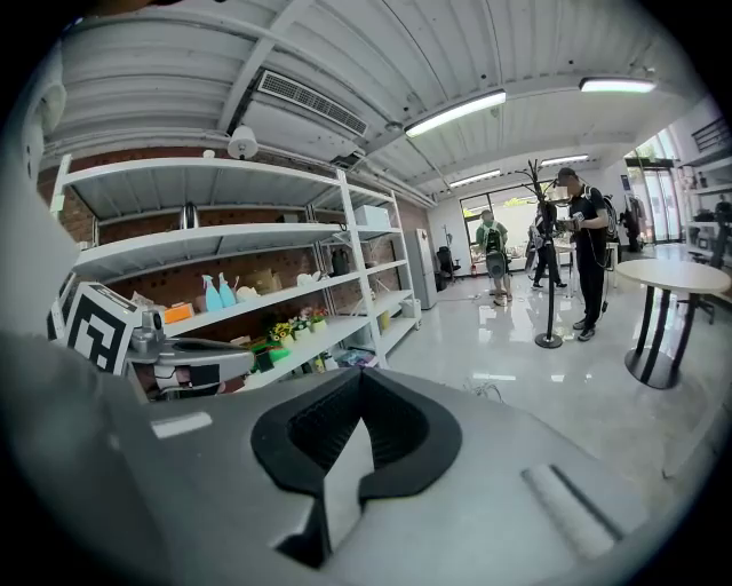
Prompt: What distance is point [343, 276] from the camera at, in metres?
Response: 1.32 m.

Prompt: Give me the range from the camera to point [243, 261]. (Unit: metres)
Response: 1.29 m.

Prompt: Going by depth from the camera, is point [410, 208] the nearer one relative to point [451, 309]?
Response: No.

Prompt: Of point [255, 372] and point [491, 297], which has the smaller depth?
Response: Point [255, 372].

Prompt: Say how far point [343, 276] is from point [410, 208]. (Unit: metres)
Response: 3.90 m.

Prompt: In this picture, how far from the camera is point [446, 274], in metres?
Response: 4.80 m.

